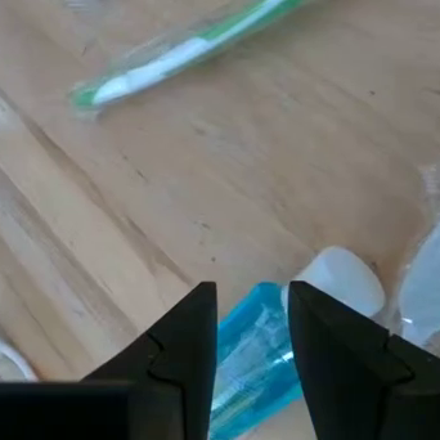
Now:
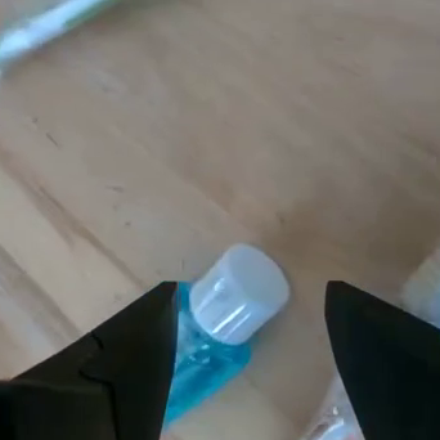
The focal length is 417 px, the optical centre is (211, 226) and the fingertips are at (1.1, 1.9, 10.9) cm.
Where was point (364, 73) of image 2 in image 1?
out of view
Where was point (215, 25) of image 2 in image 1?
[312, 76]
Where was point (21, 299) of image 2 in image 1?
[102, 320]
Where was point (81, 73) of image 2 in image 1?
[175, 117]
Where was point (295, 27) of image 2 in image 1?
[394, 82]
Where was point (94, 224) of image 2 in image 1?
[176, 255]
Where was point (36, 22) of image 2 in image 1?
[136, 71]
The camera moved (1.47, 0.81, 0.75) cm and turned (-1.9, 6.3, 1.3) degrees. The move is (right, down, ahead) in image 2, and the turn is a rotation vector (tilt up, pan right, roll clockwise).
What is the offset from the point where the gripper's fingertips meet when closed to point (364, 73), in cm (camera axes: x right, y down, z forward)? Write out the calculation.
Same point in image 1: out of view, so can't triangulate
Depth by eye ≈ 10.2 cm
Right of the camera = (x − centre x) × depth ÷ focal length = (364 − 211) × 10.2 ÷ 417 = 3.7 cm
Down from the camera = (y − centre y) × depth ÷ focal length = (73 − 226) × 10.2 ÷ 417 = -3.7 cm
From the fingertips = (right, down, depth) − fingertips = (3.7, -3.7, 10.2) − (1.1, 1.9, 10.9) = (2.6, -5.6, -0.7) cm
Between the fingers? no
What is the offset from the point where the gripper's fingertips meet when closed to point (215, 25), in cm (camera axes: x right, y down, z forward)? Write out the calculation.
Same point in image 1: (312, 76)
Lens distortion: small
With the camera's turn undone = (312, 76) rotated by (1.9, -6.3, -1.3) degrees = (262, 62)
Parallax in x = 262 − 215 = 47 px
Pixels from centre = 262 − 211 = 51 px
Depth = (focal length × move right − pixels from centre × move ahead) ÷ parallax = (417 × 1.47 − 51 × 0.75) ÷ 47 = (612.99 − 38.25) ÷ 47 = 574.74 ÷ 47 = 12.2 cm
Right of the camera = (x − centre x) × depth ÷ focal length = (215 − 211) × 12.2 ÷ 417 = 0.1 cm
Down from the camera = (y − centre y) × depth ÷ focal length = (25 − 226) × 12.2 ÷ 417 = -5.9 cm
From the fingertips = (right, down, depth) − fingertips = (0.1, -5.9, 12.2) − (1.1, 1.9, 10.9) = (-1.0, -7.8, 1.3) cm
Between the fingers? no
